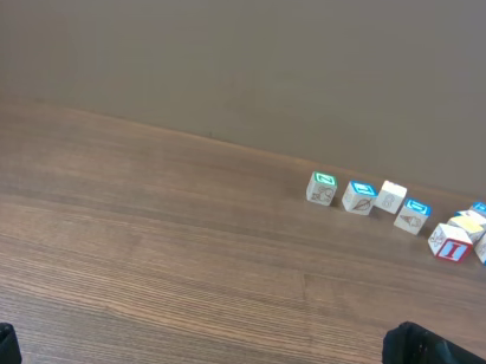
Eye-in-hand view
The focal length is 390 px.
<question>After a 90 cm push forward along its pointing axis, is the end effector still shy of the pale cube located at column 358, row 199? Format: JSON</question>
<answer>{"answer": false}</answer>
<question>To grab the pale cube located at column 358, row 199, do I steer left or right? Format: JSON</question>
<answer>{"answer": "right"}</answer>
